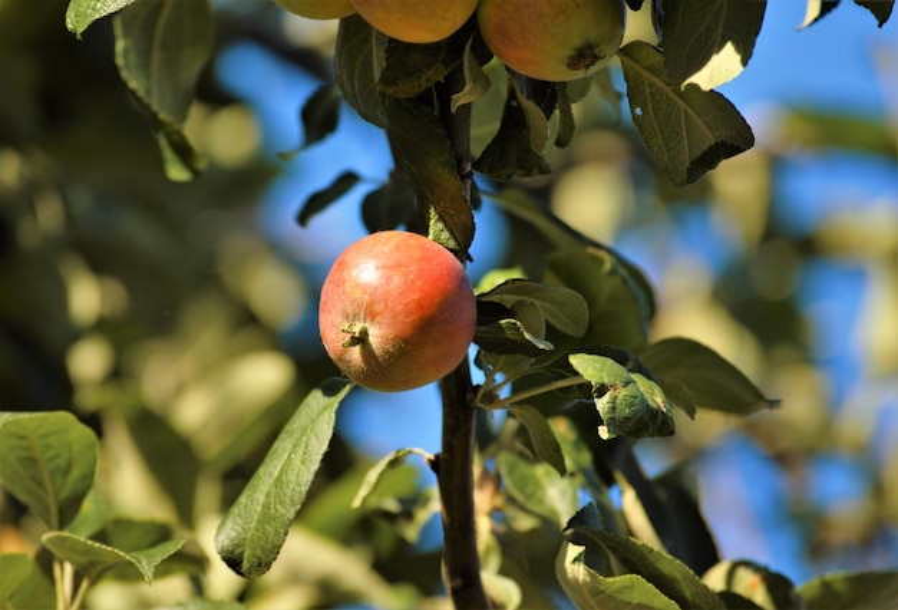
Prompt: quick q: the green leaf near [279, 485] under 2 m from the cam? (yes/no)
Response: yes

Prompt: How far into the scene is the unripe apple near [396, 312], counting from the camera? Answer in m.
Response: around 0.70 m

Prompt: Estimate the true distance between the unripe apple near [396, 312] and the green leaf near [279, 485]. Answer in m.
Response: around 0.10 m

Prompt: Depth to point [452, 343], please. Answer in m.
Response: around 0.70 m

Prompt: Let me know the depth of point [633, 477]. Answer in m.
Response: around 0.93 m

Prompt: How far back from the lens is point [413, 125]? Answer in m.
Response: around 0.73 m

